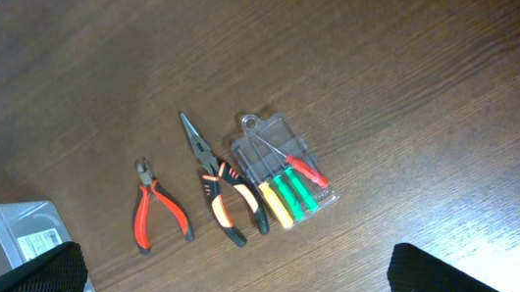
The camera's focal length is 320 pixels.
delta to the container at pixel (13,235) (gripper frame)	Left by 223 mm, down by 144 mm and forward by 174 mm
